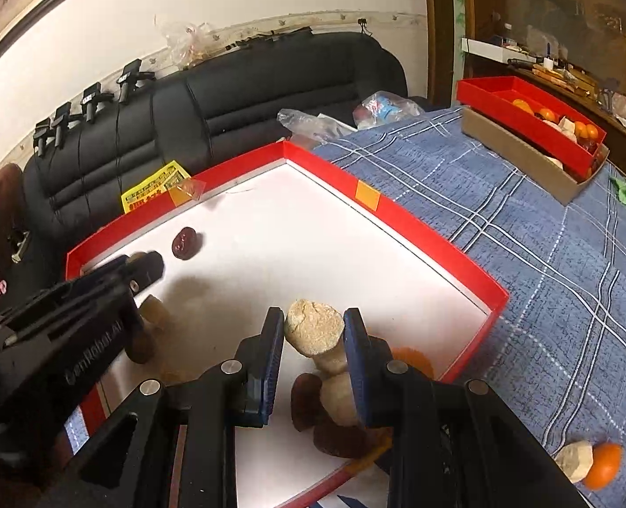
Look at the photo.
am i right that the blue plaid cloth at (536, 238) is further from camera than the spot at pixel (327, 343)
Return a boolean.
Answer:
True
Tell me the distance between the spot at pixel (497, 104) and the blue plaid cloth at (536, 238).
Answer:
Just about 8.4 in.
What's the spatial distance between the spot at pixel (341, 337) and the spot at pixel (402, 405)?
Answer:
That's roughly 2.2 in.
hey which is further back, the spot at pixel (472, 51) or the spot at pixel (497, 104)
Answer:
Probably the spot at pixel (472, 51).
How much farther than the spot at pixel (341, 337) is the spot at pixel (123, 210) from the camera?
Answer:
About 29.5 in further away.
